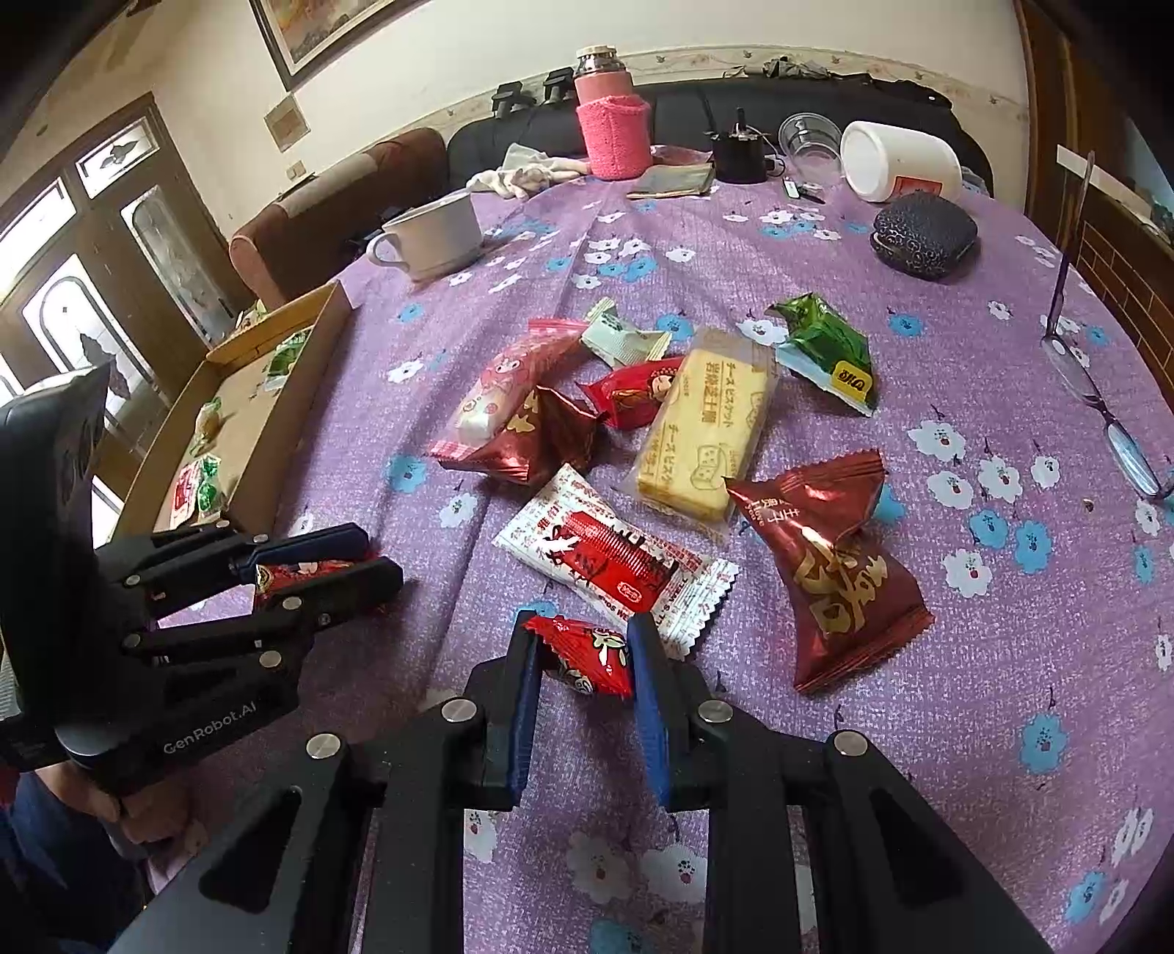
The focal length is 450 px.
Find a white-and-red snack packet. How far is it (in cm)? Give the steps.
Position in the image: (569, 534)
Endpoints: (527, 504), (710, 615)
Span in the image = √((710 - 527)² + (615 - 504)²) = 214 px
Actual span ≈ 7.1 cm
Depth = focal length × actual span / span in the image = 450 × 7.1 / 214 = 14.9 cm
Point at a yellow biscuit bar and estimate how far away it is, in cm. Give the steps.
Position in the image: (698, 439)
Endpoints: (664, 407), (749, 443)
Span in the image = √((749 - 664)² + (443 - 407)²) = 92 px
Actual span ≈ 3.4 cm
Depth = focal length × actual span / span in the image = 450 × 3.4 / 92 = 16.6 cm
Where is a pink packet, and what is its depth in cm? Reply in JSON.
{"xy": [515, 369], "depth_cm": 20.3}
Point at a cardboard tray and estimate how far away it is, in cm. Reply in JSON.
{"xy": [254, 445], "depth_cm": 20.7}
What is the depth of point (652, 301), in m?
0.23
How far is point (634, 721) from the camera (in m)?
0.12
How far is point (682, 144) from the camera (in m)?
0.99
